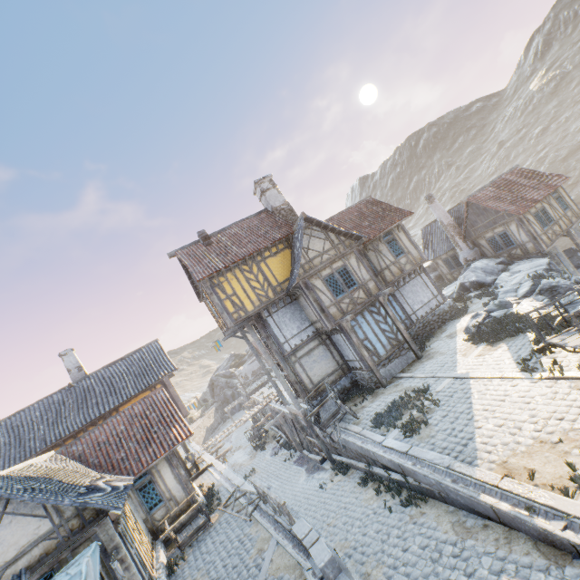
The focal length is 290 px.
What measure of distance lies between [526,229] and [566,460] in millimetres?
19796

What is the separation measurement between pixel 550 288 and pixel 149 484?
21354 millimetres

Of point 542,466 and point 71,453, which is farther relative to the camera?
point 71,453

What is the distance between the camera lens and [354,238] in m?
16.7

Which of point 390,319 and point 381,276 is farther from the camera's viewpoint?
point 381,276

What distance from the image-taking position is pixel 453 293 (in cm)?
2255

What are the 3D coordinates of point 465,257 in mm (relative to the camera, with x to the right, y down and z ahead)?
(14550, -2669, 24062)

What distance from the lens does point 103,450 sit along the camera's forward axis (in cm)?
1448

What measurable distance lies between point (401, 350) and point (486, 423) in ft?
25.3

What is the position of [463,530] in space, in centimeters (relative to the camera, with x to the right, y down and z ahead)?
(396, 549, 662)

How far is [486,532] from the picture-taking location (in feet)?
20.3

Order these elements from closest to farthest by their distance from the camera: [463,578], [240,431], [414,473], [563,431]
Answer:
[463,578], [563,431], [414,473], [240,431]

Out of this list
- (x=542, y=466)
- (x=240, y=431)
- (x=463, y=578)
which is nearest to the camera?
(x=463, y=578)

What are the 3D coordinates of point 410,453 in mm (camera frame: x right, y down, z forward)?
(3683, 4980, 8828)

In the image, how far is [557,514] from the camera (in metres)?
5.11

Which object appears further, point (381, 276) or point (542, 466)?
point (381, 276)

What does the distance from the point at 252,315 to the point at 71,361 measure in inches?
560

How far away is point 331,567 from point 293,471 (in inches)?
578

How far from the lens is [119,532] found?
30.8ft

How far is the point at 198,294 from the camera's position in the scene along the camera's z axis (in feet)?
64.5

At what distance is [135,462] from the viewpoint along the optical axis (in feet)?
45.9

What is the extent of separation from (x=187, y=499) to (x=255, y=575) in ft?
23.0

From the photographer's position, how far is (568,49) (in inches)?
2906
